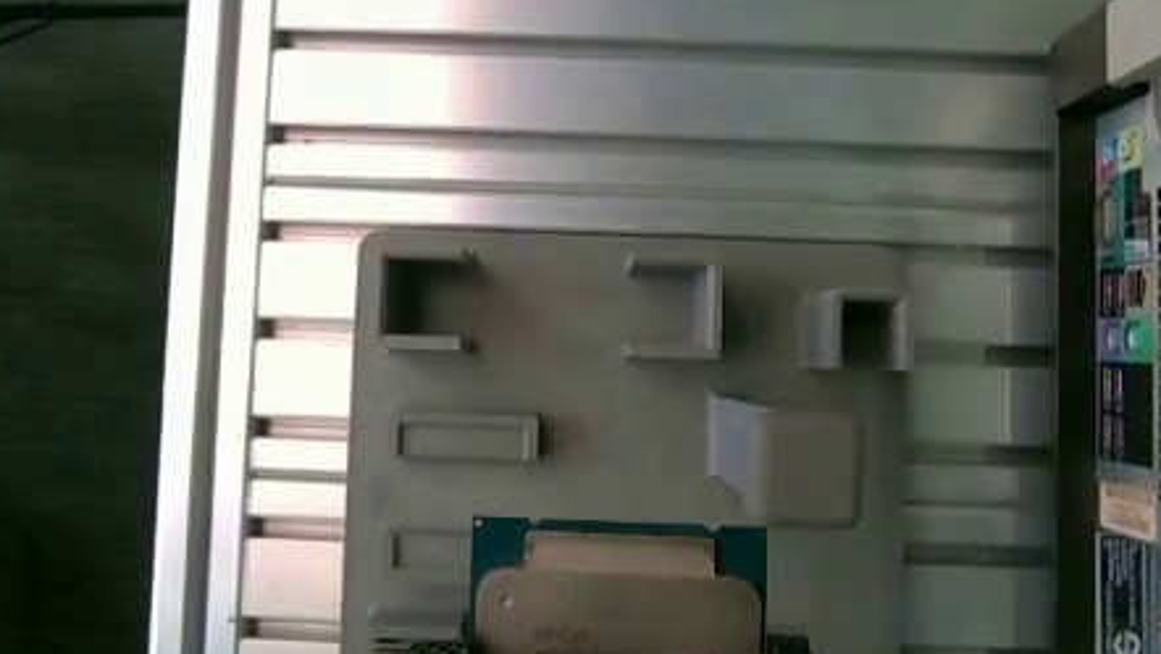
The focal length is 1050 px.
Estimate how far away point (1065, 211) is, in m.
0.401
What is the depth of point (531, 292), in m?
0.416
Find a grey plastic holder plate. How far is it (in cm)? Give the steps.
Position in the image: (571, 376)
Edges: (346, 482), (900, 499)
Apparent span = √((900 - 346)² + (499 - 482)²) = 554 px
Actual span ≈ 21.8 cm
Depth = focal length × actual span / apparent span = 1050 × 21.8 / 554 = 41.3 cm
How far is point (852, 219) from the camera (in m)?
0.422
